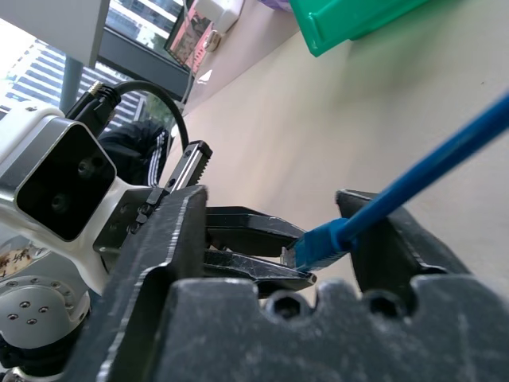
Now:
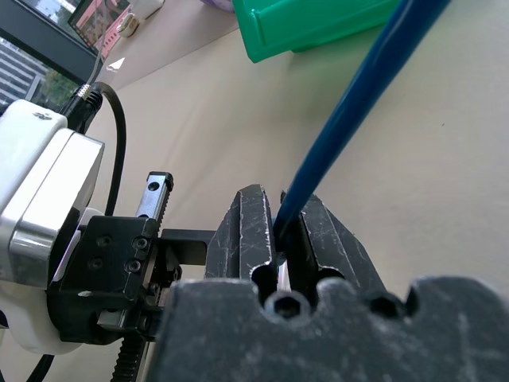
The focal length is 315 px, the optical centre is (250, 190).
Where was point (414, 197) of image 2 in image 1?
hidden
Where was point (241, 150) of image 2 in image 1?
[312, 133]
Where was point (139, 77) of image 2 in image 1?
[224, 85]
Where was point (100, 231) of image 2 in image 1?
moved
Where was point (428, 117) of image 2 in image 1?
[477, 78]
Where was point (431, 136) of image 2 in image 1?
[480, 95]
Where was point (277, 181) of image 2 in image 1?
[343, 155]
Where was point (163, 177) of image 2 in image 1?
moved
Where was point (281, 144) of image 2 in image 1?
[346, 123]
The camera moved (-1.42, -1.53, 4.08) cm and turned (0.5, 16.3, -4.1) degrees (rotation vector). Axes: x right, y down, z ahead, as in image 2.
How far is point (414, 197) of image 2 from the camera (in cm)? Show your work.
Same point in image 1: hidden, so can't triangulate
Estimated depth ~ 14.5 cm
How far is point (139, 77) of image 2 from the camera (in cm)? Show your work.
Same point in image 1: (224, 85)
Lens distortion: small
With the camera's turn undone = (224, 85) rotated by (-0.5, -16.3, 4.1) degrees = (138, 76)
Disparity in x = 138 - 139 = -1 px, too small to triangulate
Estimated depth ~ 47.5 cm
